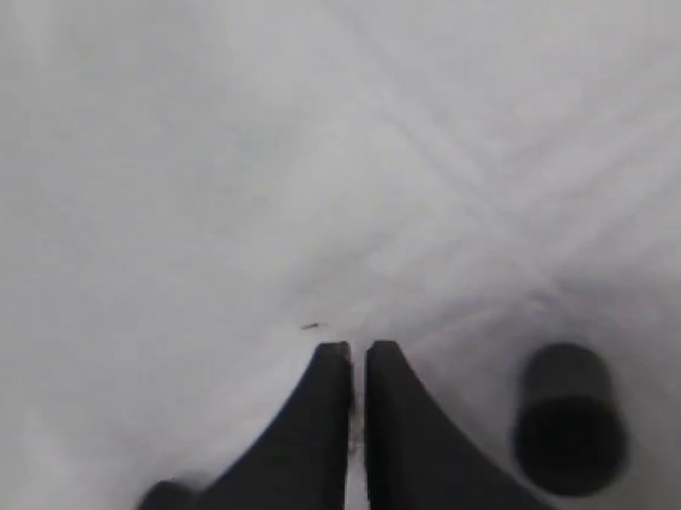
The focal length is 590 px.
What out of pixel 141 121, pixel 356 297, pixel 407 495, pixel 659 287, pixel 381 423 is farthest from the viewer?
pixel 141 121

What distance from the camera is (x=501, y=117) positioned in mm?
134

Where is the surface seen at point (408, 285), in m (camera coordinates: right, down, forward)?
(0.017, 0.007, 0.145)

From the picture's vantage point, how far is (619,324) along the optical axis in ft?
0.42

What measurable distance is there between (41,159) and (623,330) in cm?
17.2

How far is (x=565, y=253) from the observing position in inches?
5.17

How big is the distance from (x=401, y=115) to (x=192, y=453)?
0.366ft

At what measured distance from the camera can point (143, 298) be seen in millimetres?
175

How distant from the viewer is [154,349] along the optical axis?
175mm

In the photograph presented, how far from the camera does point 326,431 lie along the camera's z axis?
0.08 metres

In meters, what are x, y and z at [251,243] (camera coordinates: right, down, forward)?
(-0.024, -0.003, 0.161)

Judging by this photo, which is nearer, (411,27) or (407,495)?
(407,495)

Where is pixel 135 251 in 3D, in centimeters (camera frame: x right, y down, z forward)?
(-6.0, -0.1, 17.5)

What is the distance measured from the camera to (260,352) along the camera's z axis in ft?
0.53

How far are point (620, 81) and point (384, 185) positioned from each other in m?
0.06

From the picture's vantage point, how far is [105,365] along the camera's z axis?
0.599ft

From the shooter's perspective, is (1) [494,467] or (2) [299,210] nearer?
(1) [494,467]

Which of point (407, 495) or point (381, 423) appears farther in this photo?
point (381, 423)

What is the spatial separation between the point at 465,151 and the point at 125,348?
0.12 meters

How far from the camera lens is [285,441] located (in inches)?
3.22

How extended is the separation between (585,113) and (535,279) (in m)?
0.04

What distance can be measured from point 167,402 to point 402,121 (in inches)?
4.14

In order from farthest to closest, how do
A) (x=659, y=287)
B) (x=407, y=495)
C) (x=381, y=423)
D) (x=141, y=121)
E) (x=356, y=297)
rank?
(x=141, y=121), (x=356, y=297), (x=659, y=287), (x=381, y=423), (x=407, y=495)
